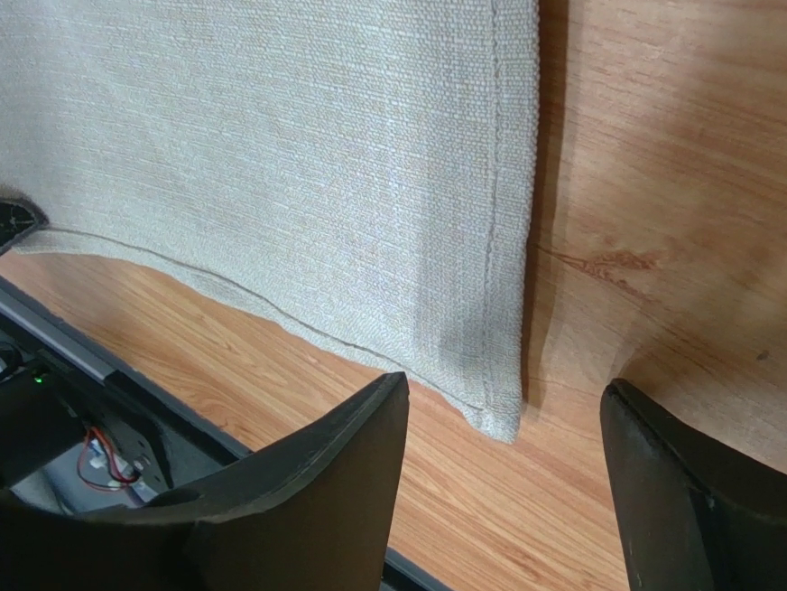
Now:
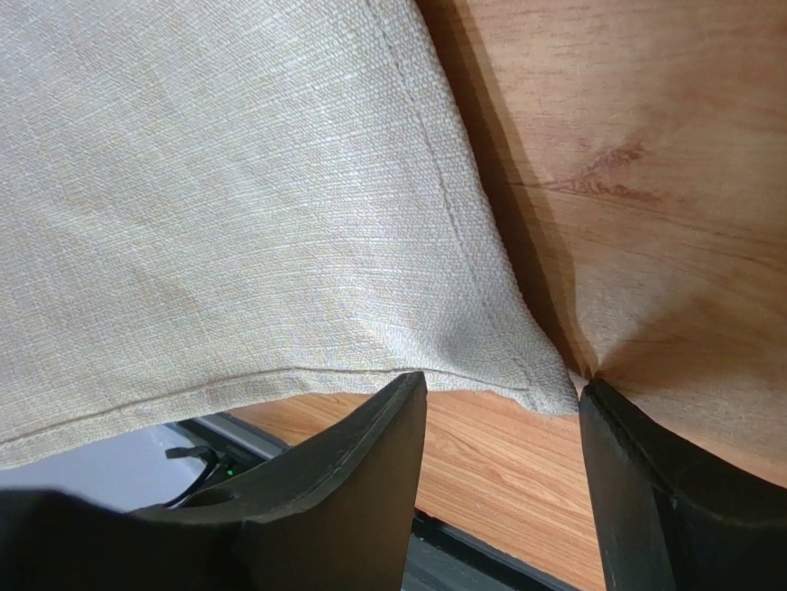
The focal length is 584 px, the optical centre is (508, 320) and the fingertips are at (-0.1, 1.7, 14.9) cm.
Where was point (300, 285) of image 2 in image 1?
[286, 243]
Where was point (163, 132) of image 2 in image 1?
[195, 51]
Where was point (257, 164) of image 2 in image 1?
[288, 128]
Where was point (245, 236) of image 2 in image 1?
[247, 177]
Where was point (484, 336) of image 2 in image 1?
[467, 356]
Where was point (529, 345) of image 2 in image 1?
[504, 375]
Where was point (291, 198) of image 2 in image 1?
[310, 173]
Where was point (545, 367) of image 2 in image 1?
[506, 398]
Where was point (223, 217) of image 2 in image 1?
[232, 150]
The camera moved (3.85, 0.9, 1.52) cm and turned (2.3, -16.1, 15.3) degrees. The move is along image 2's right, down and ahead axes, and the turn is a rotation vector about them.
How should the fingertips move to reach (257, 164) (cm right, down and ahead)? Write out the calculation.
Same point in image 1: (288, 128)
Lens distortion: small
With the camera's turn undone = (288, 128) rotated by (-2.3, 16.1, -15.3) degrees = (426, 205)
Disparity in x = 426 - 257 = 169 px
Pixels from centre = 426 - 508 = -82 px
Depth = (focal length * move right - pixels from centre * move ahead) / disparity = (584 * 3.85 - (-82) * 1.52) / 169 = (2248.4 - (-124.64)) / 169 = 2373.04 / 169 = 14.0 cm
Right of the camera = (x - centre x) * depth / focal length = (257 - 508) * 14.0 / 584 = -6.0 cm
Down from the camera = (y - centre y) * depth / focal length = (164 - 320) * 14.0 / 584 = -3.7 cm
Offset = (right, down, depth) - fingertips = (-6.0, -3.7, 14.0) - (-0.1, 1.7, 14.9) = (-5.9, -5.4, -0.9) cm
If I closed now, would that point be between the fingertips? no
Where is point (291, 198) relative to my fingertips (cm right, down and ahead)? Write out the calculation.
Same point in image 1: (310, 173)
Lens distortion: small
With the camera's turn undone = (310, 173) rotated by (-2.3, 16.1, -15.3) degrees = (454, 238)
Disparity in x = 454 - 291 = 163 px
Pixels from centre = 454 - 508 = -54 px
Depth = (focal length * move right - pixels from centre * move ahead) / disparity = (584 * 3.85 - (-54) * 1.52) / 163 = (2248.4 - (-82.08)) / 163 = 2330.48 / 163 = 14.3 cm
Right of the camera = (x - centre x) * depth / focal length = (291 - 508) * 14.3 / 584 = -5.3 cm
Down from the camera = (y - centre y) * depth / focal length = (198 - 320) * 14.3 / 584 = -3.0 cm
Offset = (right, down, depth) - fingertips = (-5.3, -3.0, 14.3) - (-0.1, 1.7, 14.9) = (-5.2, -4.7, -0.6) cm
If I closed now, would that point be between the fingertips? no
